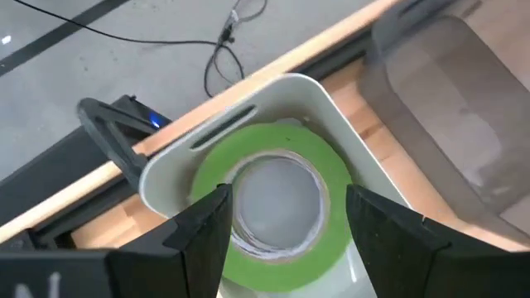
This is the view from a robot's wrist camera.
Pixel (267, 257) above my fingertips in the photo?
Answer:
no
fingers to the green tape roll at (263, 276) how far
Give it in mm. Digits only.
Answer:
108
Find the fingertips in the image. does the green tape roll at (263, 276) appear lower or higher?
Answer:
lower
